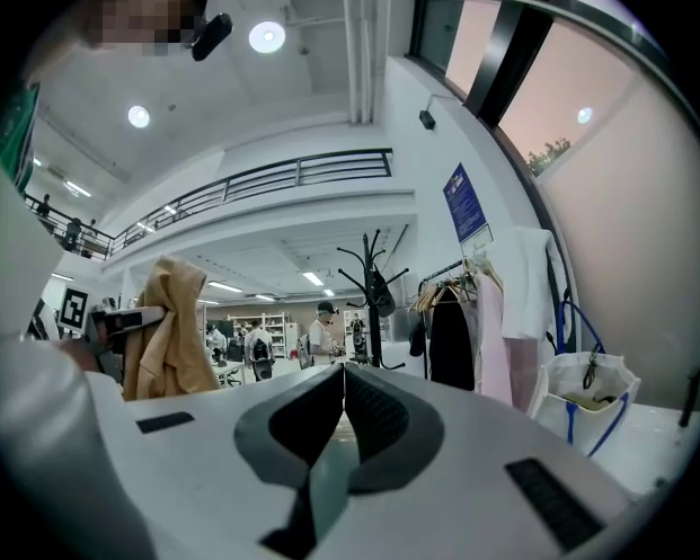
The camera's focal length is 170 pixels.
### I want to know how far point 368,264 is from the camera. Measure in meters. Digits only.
0.9

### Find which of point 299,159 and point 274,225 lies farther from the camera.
point 299,159

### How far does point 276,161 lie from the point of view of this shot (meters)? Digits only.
2.4

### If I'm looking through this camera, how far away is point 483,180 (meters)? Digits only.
0.7

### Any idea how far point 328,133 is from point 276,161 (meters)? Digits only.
1.1

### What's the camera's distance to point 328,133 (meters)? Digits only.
2.5

